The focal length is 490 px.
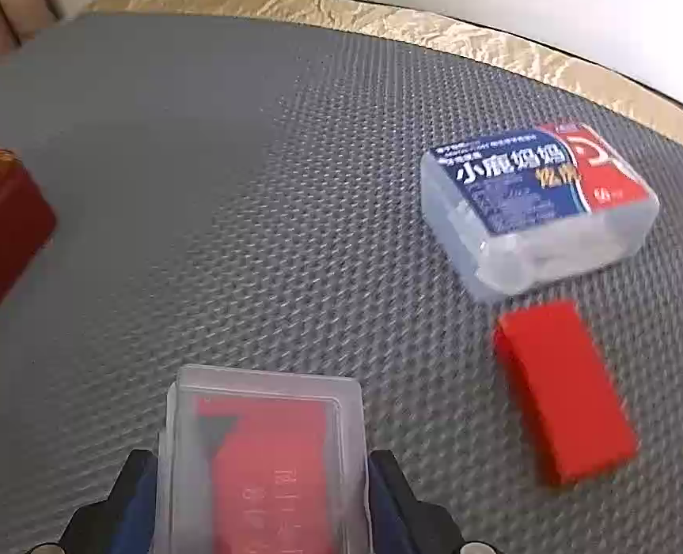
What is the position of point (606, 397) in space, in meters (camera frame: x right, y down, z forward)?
(0.087, 0.035, 0.137)

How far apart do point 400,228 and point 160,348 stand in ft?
0.37

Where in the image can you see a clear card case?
[269, 517]

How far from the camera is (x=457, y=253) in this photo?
0.18m

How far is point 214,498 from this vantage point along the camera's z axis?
0.336ft

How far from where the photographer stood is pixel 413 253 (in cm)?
19.9

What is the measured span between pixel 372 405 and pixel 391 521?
2.68 inches

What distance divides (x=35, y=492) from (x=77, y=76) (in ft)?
1.22

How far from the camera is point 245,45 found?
13.71 inches

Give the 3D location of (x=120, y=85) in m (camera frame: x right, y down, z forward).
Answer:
(-0.167, -0.157, 0.337)

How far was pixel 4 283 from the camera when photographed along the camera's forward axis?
8.13 inches

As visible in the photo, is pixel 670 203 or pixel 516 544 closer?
pixel 516 544

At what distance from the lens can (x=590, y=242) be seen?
172 mm

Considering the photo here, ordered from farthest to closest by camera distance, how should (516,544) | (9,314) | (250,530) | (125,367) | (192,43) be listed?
(192,43) → (9,314) → (125,367) → (516,544) → (250,530)

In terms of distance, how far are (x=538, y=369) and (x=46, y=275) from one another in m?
0.23

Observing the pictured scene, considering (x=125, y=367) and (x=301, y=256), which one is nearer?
(x=125, y=367)

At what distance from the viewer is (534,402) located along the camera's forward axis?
0.14 metres

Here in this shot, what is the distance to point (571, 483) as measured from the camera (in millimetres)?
133
